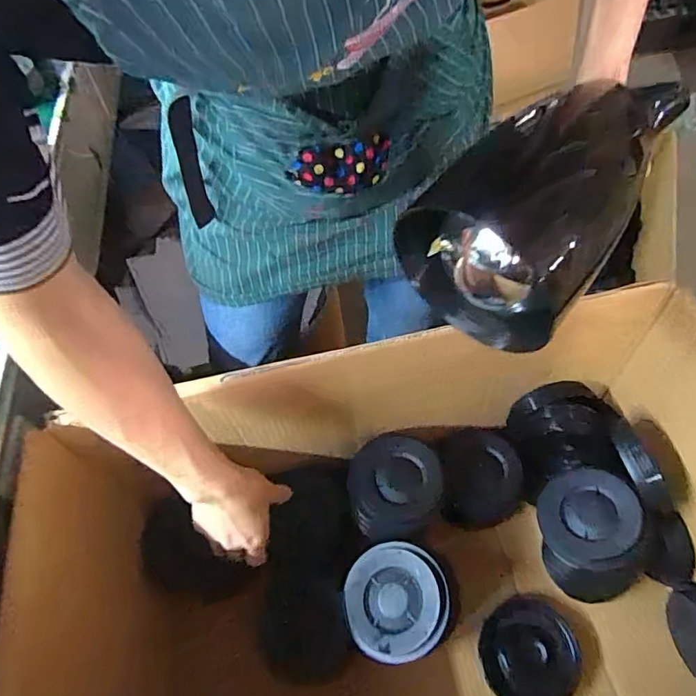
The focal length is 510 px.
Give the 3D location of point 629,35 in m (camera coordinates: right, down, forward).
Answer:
(0.209, -0.231, 0.370)

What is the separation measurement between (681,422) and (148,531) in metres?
0.664

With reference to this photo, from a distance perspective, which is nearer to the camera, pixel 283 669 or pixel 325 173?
pixel 325 173

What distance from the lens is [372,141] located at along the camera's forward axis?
1.546 feet

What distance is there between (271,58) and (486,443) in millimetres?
561

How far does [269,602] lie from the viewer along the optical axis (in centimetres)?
68.2

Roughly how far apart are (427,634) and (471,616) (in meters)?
0.162

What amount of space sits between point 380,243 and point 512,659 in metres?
0.552

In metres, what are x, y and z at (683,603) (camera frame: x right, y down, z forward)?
(0.431, 0.328, 0.609)

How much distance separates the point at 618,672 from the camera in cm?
61.6

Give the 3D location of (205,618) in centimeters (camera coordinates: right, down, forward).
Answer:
(-17.4, 33.6, 64.0)

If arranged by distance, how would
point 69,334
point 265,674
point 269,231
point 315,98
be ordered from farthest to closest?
point 265,674 > point 269,231 > point 315,98 > point 69,334

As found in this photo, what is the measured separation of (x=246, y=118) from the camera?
0.460 metres

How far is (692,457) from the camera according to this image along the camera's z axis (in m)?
0.570

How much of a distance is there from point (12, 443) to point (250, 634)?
1.219 feet

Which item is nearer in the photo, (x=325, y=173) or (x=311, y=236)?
(x=325, y=173)

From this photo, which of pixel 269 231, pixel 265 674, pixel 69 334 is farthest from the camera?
pixel 265 674

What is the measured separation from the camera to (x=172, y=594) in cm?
63.0

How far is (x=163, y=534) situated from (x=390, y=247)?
0.456 meters

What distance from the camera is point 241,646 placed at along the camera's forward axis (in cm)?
63.8

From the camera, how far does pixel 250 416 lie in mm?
579

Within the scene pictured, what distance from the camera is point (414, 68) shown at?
436mm
